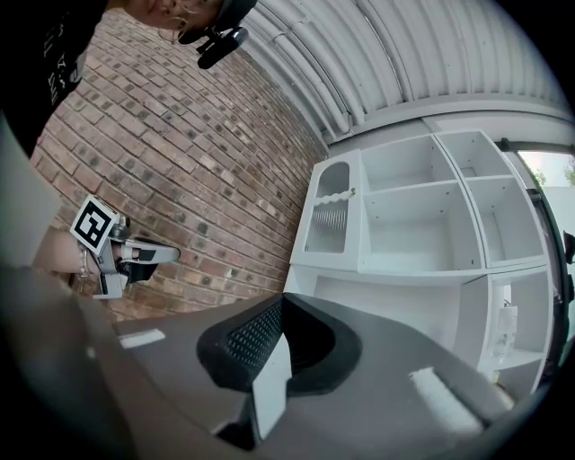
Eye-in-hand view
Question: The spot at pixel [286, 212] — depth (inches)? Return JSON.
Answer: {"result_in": 30.9}

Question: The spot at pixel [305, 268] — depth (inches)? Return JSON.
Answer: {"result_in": 23.9}

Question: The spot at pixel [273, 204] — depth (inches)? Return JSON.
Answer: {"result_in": 28.2}

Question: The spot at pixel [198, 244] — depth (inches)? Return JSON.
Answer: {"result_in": 17.1}

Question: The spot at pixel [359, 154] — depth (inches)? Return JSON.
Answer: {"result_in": 24.0}

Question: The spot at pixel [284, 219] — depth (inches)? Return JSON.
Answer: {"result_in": 30.3}

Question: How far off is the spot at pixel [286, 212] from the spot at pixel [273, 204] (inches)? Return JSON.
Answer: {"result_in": 4.0}

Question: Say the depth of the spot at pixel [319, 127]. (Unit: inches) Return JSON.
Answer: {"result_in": 49.9}

